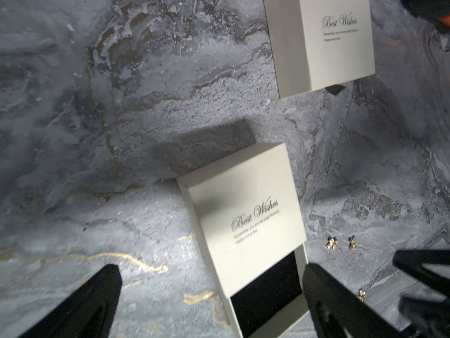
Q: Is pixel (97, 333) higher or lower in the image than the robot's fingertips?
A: lower
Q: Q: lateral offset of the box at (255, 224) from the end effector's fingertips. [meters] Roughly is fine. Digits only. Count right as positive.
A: +0.03
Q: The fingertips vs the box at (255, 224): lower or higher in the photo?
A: lower
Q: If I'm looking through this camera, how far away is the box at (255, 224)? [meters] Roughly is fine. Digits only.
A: 0.14
